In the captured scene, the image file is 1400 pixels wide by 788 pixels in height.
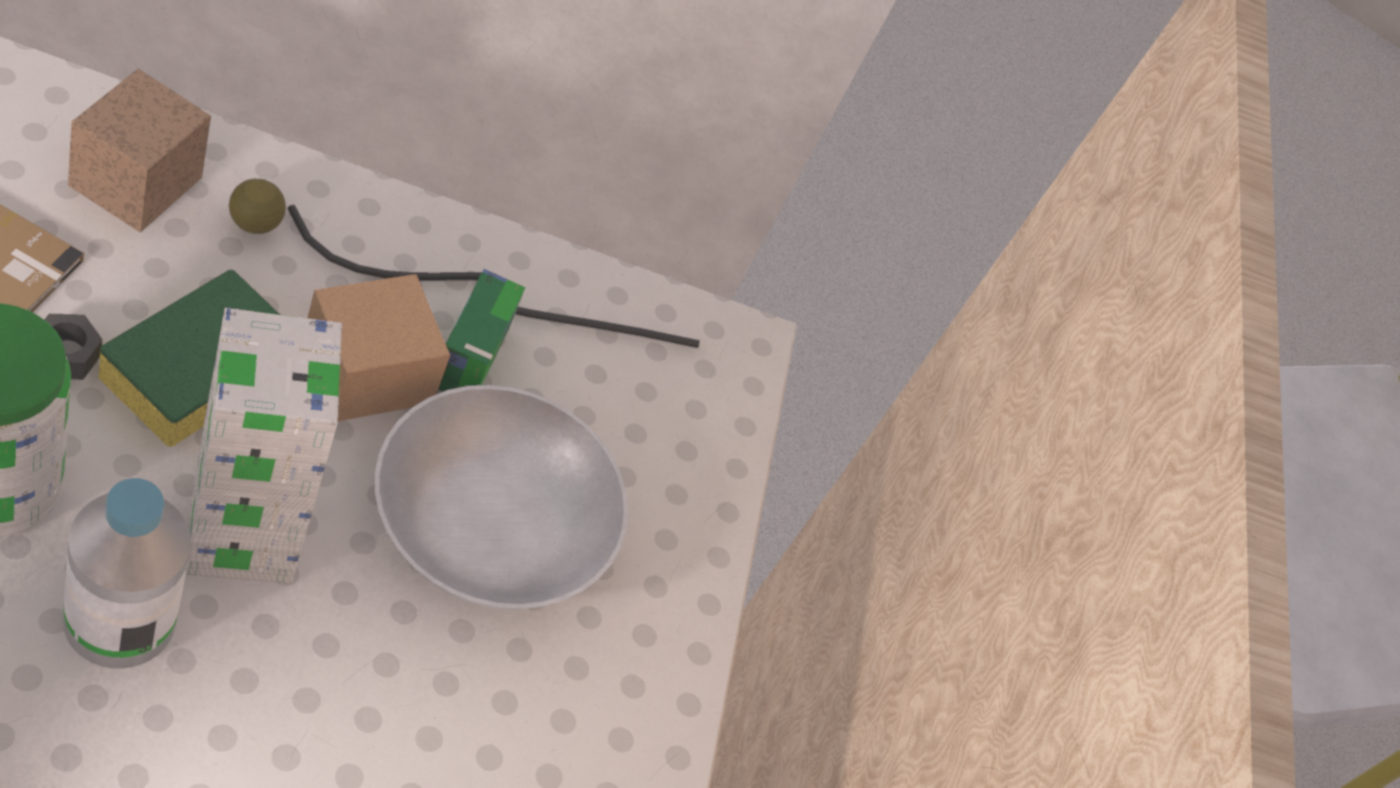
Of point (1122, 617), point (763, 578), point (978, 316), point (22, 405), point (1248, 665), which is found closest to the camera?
point (1248, 665)

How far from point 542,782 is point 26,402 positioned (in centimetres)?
38.5

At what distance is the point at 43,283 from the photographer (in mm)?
1183

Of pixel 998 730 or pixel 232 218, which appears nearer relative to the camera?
pixel 998 730

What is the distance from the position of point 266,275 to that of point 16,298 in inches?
6.67

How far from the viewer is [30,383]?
993mm

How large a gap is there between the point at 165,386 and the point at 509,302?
9.57 inches

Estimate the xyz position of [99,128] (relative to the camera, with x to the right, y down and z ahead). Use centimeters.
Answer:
(-40.6, -17.9, 119.6)

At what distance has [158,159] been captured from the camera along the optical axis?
3.928 feet

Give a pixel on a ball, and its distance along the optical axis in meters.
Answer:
(257, 206), 1.244 meters

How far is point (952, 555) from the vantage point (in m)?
1.18

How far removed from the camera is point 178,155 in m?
1.22

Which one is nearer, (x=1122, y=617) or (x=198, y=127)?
(x=1122, y=617)

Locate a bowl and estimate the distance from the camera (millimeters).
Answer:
(501, 497), 1210 millimeters

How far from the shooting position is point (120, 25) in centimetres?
169.7

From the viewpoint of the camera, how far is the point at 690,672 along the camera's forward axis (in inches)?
46.66

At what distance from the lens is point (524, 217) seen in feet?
5.93

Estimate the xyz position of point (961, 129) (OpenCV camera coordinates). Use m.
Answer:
(0.425, -0.430, 2.877)

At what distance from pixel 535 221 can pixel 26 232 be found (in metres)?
0.68
